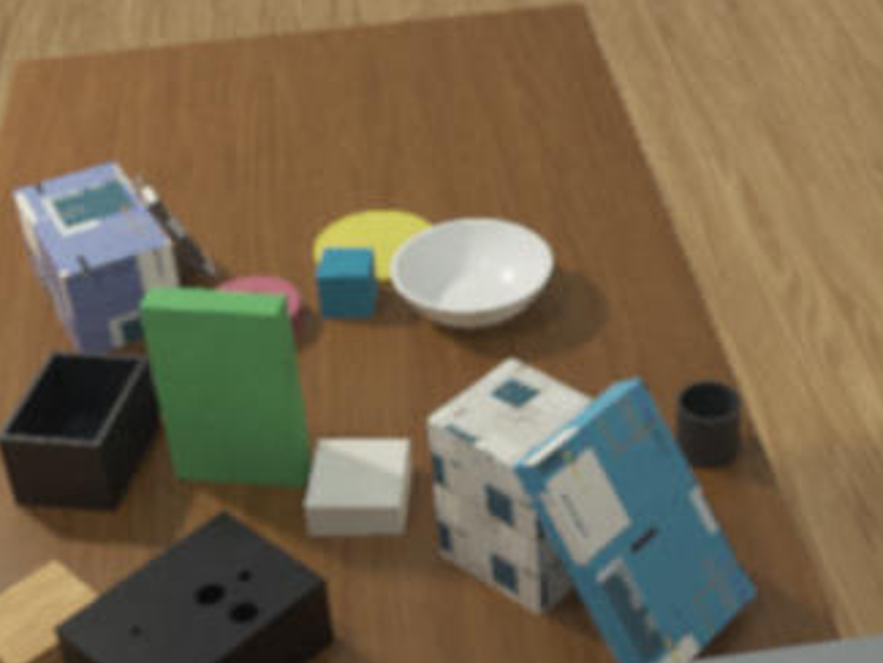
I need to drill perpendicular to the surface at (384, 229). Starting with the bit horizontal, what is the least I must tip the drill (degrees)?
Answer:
90
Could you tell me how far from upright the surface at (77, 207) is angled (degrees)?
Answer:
90
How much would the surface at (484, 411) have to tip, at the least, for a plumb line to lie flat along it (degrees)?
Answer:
90
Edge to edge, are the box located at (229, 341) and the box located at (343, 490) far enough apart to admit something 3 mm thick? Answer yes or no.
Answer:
Yes
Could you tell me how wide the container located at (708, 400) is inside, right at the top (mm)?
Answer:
36
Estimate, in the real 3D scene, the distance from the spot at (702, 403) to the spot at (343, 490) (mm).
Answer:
237
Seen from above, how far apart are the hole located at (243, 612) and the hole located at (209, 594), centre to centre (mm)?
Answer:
25
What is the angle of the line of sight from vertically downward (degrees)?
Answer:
53
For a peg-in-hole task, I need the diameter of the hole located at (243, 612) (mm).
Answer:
16
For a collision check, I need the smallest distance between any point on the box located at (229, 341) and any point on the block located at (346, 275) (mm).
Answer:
158
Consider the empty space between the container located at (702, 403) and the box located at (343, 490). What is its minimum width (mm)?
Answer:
170
